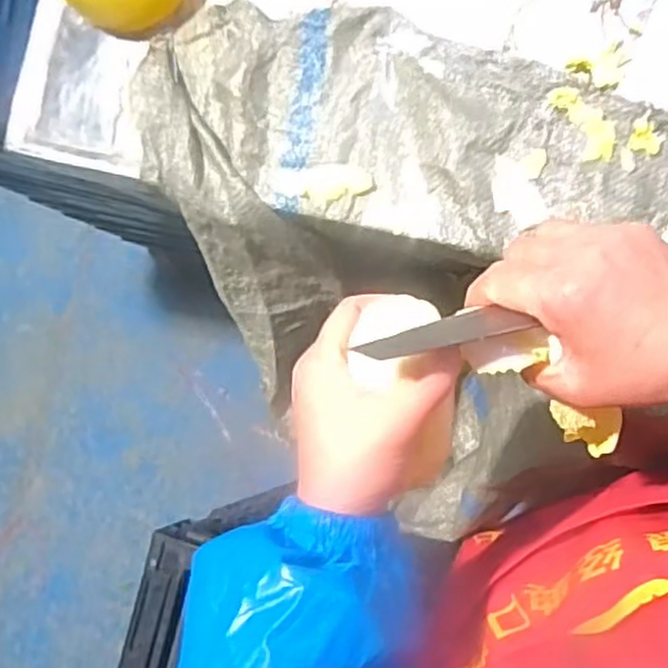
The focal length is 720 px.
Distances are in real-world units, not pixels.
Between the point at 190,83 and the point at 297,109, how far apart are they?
8.5 centimetres

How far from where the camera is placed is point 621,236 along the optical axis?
0.33 meters

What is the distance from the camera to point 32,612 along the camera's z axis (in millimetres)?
1496

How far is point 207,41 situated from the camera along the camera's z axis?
0.57 meters

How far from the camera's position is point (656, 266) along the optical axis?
31.7 centimetres

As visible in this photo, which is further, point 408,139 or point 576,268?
point 408,139

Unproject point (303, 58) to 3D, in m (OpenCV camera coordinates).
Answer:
(-0.015, -0.199, 0.550)

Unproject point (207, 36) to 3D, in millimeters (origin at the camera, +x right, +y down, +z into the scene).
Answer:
(-84, -218, 573)

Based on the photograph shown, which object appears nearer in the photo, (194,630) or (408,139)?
(194,630)

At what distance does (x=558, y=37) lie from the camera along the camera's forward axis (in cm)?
49.5

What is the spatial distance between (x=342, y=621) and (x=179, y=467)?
1.19 metres

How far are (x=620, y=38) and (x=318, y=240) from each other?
0.27 meters

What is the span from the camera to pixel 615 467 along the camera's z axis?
0.50m

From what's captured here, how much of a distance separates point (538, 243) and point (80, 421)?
4.224 ft

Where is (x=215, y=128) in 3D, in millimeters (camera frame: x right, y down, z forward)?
(-80, -152, 574)

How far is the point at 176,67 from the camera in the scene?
0.57 m

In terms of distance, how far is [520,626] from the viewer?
36.0 centimetres

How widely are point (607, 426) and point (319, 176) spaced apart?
0.925 feet

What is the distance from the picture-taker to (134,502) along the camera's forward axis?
1474 mm

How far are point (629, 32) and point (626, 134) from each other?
7.2cm
